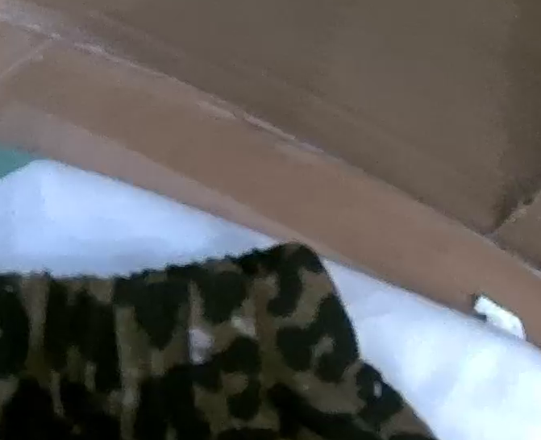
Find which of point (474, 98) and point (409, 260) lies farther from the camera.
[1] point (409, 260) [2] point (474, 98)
1
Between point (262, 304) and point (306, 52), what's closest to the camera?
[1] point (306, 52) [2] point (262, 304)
2
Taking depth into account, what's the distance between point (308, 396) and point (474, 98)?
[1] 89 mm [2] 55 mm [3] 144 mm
1
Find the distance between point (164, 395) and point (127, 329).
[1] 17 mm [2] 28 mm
1
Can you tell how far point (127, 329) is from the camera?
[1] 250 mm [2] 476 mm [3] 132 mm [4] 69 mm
3
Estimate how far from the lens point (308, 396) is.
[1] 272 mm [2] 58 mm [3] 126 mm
3
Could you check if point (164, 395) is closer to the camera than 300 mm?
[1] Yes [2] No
1
